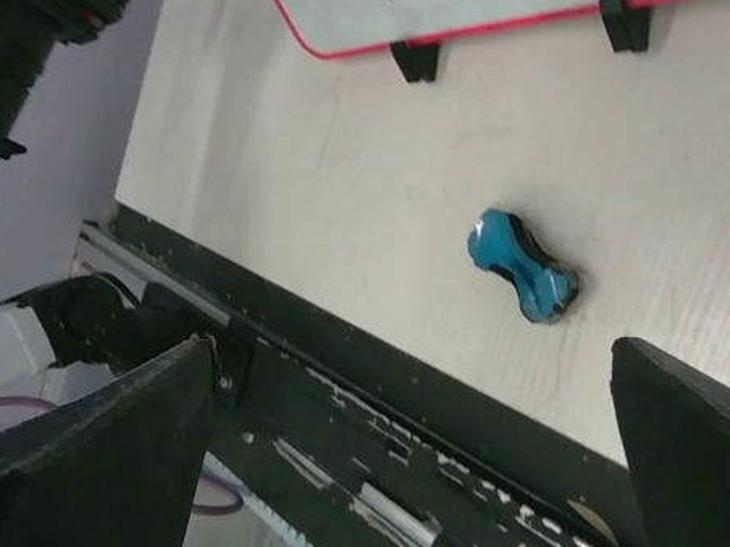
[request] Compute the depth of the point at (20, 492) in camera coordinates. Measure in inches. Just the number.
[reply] 3.2
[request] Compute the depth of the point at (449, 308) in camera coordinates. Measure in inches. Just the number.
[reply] 17.7
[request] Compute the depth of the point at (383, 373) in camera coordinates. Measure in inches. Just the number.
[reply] 19.2
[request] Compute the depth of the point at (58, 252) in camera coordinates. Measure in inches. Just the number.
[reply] 34.6
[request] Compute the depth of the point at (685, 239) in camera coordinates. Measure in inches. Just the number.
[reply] 13.5
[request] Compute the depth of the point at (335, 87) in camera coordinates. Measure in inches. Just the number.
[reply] 22.0
